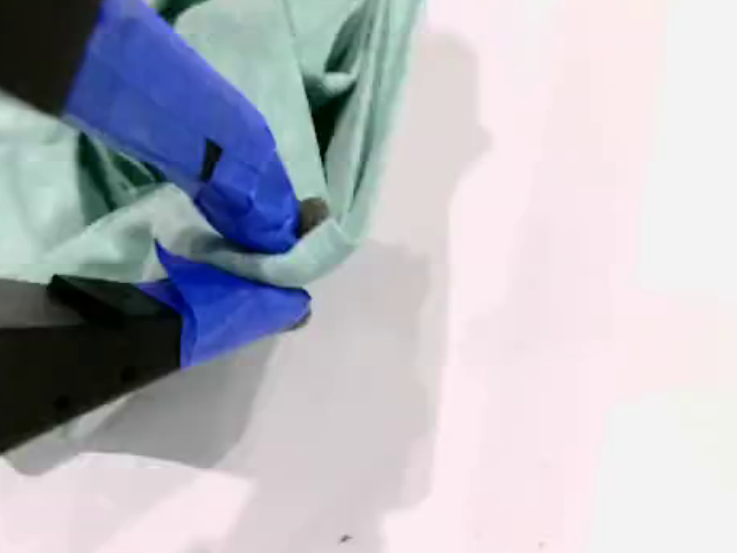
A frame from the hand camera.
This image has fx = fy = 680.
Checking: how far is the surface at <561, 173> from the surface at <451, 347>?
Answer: around 6.4 centimeters
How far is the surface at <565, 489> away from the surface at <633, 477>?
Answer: around 1.7 centimeters
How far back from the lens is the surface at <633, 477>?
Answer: around 16.9 centimeters
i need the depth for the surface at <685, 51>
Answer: around 20.0 centimeters
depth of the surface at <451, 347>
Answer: around 19.4 centimeters
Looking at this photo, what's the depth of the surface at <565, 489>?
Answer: around 17.3 centimeters
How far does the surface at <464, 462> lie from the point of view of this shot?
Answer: around 18.4 centimeters
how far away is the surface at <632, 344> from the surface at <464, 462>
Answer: around 5.6 centimeters
